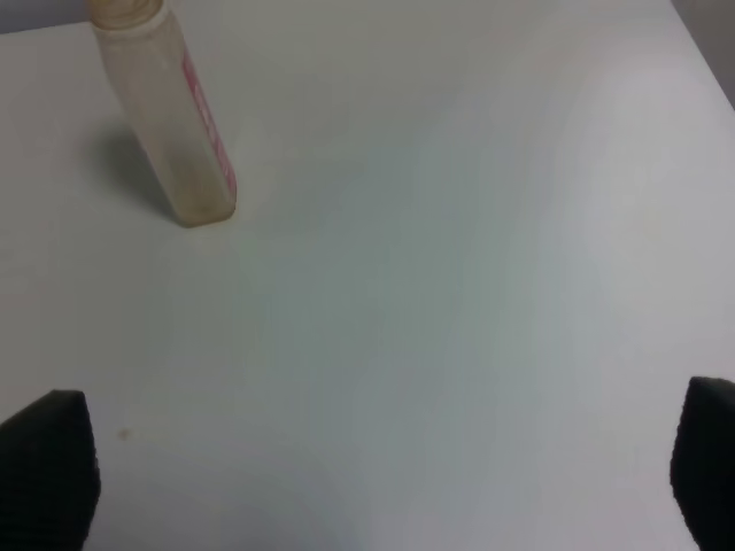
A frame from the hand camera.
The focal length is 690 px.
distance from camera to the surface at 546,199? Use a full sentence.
The surface at 546,199 has a depth from the camera of 426 millimeters.

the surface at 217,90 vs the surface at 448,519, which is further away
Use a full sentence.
Of the pair the surface at 217,90 and the surface at 448,519, the one farther out is the surface at 217,90.

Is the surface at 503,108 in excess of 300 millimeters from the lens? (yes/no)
Yes.

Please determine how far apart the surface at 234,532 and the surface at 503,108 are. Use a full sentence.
As the crow flies, the surface at 234,532 to the surface at 503,108 is 323 millimeters.

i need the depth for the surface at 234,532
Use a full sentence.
Measured from the camera, the surface at 234,532 is 318 millimeters away.

